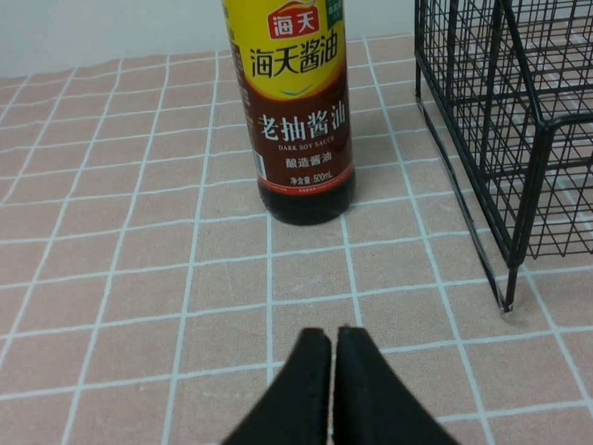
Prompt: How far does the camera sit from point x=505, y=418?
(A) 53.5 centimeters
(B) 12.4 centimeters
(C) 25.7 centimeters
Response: (C)

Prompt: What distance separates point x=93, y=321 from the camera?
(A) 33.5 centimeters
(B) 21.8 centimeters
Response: (A)

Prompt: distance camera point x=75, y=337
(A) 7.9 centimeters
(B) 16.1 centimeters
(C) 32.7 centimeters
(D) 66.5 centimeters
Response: (C)

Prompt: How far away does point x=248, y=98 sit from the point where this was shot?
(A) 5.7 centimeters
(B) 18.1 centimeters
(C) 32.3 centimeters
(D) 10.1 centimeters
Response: (C)

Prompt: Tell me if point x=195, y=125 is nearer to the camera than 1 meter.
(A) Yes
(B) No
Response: (A)

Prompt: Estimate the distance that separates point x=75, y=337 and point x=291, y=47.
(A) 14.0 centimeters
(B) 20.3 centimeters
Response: (B)

